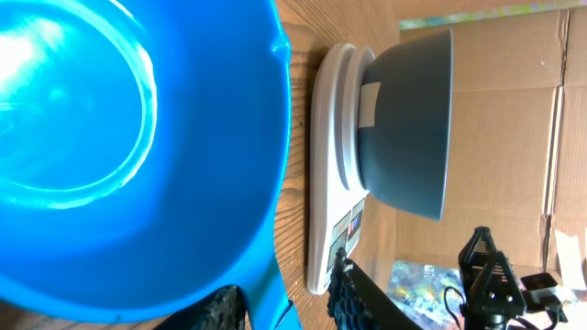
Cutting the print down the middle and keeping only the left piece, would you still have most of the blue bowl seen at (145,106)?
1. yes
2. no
1
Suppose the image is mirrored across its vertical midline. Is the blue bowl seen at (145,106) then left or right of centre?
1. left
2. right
2
